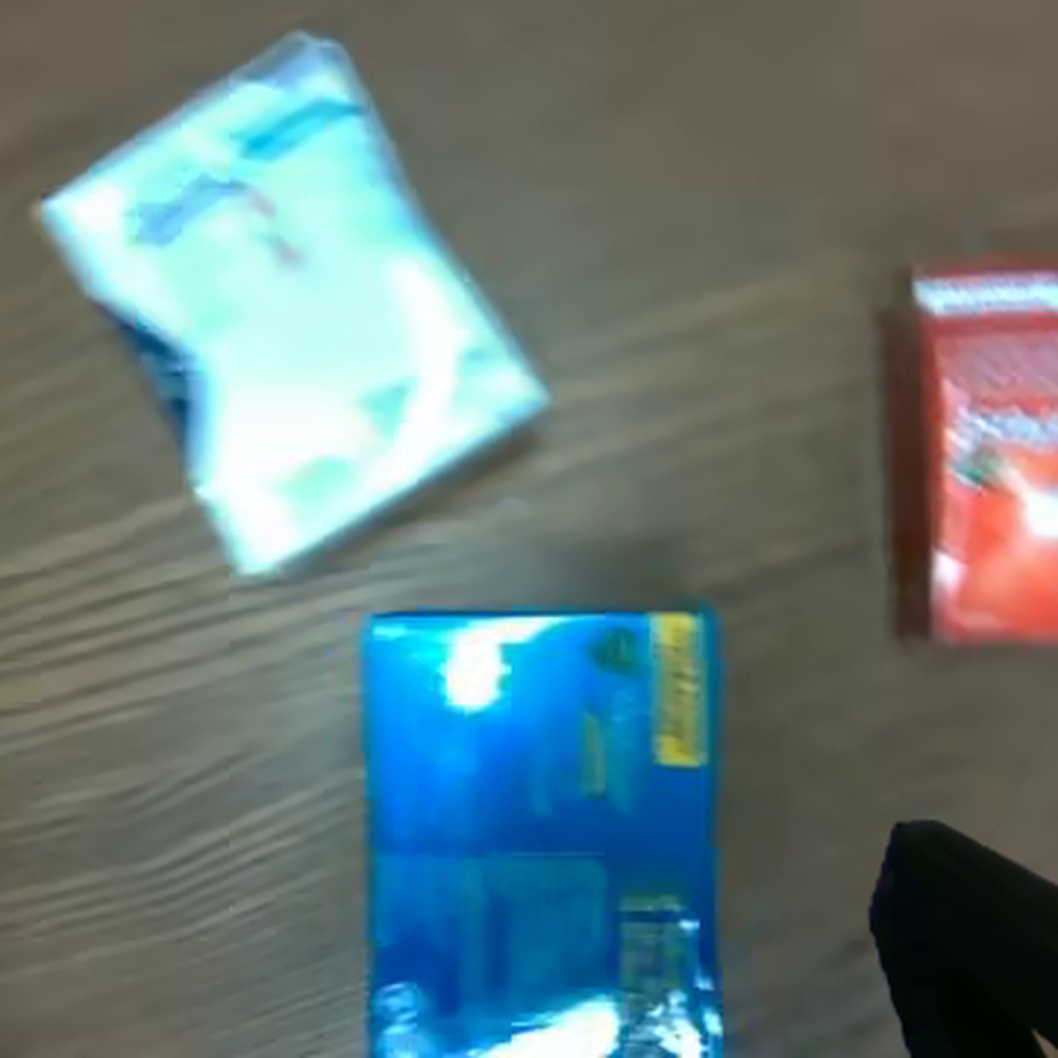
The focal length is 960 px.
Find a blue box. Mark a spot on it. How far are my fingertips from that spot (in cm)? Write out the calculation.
Where the fingertips would meet: at (406, 875), depth ≈ 9.5 cm
Blue box: at (539, 709), depth ≈ 22.4 cm
Ahead = object depth - fingertip depth = 22.4 - 9.5 = 12.9 cm
Right of the fingertips ≈ 3.1 cm
Down from the fingertips ≈ 0.8 cm
Distance = √(ahead² + right² + down²) = √(12.9² + 3.1² + 0.8²) = 13.3 cm
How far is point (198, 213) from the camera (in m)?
0.231
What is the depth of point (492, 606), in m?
0.255
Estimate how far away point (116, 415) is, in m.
0.270
